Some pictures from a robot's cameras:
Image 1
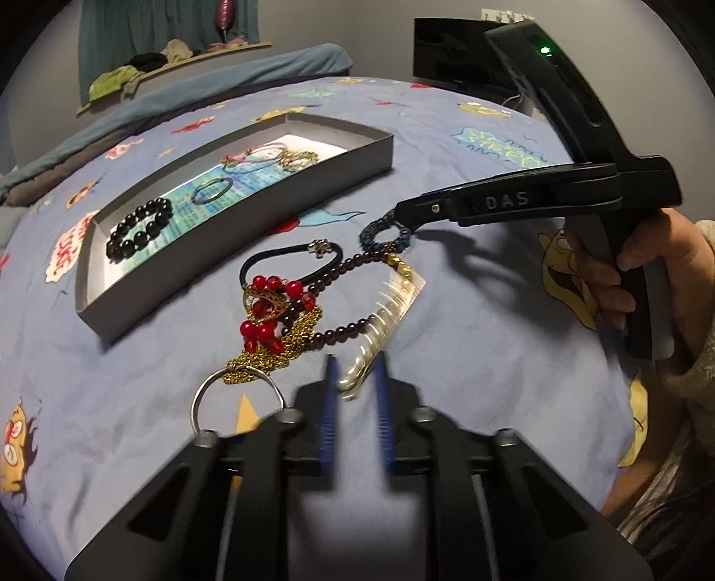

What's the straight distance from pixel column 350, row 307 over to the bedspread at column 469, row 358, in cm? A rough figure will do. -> 6 centimetres
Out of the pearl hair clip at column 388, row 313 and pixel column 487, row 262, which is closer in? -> The pearl hair clip at column 388, row 313
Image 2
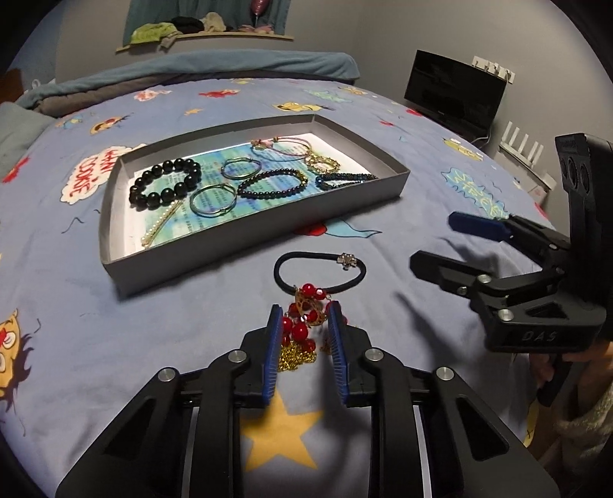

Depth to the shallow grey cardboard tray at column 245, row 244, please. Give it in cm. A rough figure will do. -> 17 centimetres
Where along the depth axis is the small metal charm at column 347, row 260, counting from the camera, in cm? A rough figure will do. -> 17 centimetres
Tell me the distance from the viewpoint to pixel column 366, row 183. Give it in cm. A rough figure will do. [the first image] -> 23 centimetres
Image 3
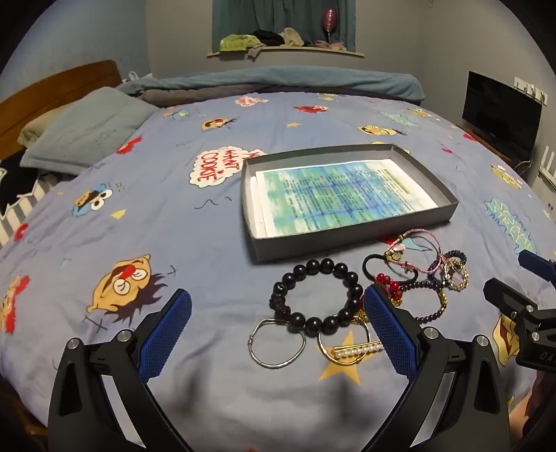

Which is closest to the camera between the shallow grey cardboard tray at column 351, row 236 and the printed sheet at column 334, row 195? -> The shallow grey cardboard tray
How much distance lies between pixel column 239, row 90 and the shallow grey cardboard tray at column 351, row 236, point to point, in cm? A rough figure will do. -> 104 centimetres
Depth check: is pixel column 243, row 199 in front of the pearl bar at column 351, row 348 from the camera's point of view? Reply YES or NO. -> NO
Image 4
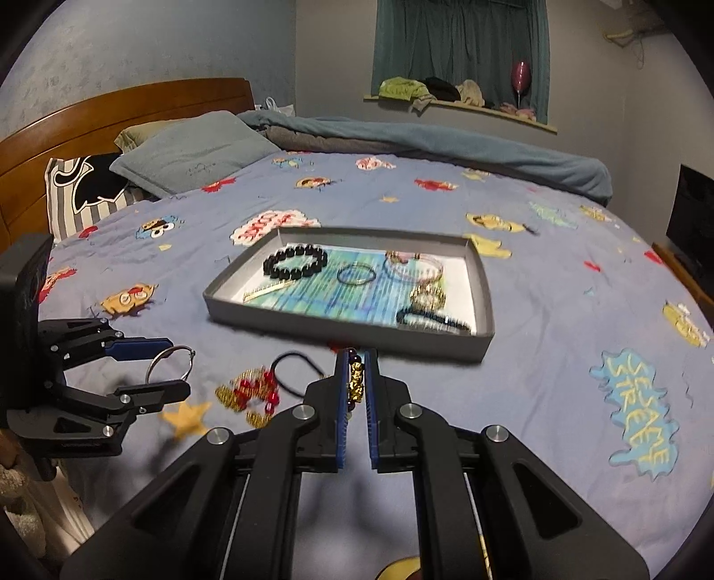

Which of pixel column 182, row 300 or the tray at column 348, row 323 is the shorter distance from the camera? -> The tray at column 348, row 323
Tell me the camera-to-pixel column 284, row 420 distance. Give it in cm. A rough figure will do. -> 7 centimetres
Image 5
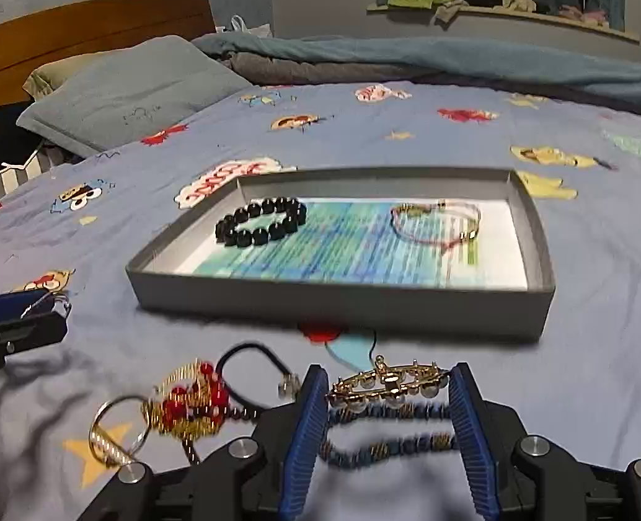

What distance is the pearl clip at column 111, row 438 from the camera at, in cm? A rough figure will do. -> 18 centimetres
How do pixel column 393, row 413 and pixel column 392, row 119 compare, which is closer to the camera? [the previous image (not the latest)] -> Pixel column 393, row 413
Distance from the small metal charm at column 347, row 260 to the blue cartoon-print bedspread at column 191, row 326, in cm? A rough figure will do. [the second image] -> 12 centimetres
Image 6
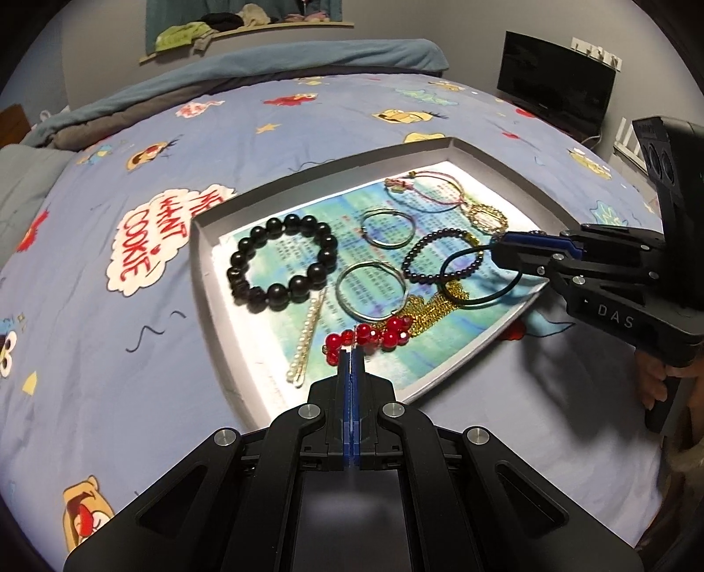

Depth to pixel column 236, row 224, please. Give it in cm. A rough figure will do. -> 21 centimetres
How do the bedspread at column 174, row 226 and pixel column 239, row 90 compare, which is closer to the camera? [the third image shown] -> The bedspread at column 174, row 226
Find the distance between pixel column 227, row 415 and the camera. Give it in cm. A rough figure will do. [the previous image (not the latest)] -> 18 centimetres
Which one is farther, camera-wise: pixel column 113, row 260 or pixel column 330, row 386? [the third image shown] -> Pixel column 113, row 260
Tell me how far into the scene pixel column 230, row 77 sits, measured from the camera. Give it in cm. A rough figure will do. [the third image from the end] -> 126 centimetres
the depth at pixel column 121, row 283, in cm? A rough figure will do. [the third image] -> 19 centimetres
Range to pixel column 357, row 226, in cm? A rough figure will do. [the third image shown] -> 21 centimetres
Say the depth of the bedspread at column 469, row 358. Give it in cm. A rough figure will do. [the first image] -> 12 centimetres
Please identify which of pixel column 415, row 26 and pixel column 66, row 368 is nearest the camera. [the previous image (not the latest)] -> Pixel column 66, row 368
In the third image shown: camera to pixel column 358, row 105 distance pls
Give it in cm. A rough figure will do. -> 76 centimetres
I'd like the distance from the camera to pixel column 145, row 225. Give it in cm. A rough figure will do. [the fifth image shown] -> 41 centimetres
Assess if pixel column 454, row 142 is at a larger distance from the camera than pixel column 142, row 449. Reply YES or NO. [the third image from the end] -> YES
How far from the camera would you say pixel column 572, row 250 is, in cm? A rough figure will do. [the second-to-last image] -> 25 centimetres
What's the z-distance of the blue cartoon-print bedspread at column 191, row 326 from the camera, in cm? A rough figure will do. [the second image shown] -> 13 centimetres
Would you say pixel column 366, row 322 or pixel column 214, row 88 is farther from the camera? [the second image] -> Pixel column 214, row 88
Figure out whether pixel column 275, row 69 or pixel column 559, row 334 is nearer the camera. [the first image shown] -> Pixel column 559, row 334
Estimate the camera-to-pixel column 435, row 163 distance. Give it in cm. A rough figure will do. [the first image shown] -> 25 centimetres
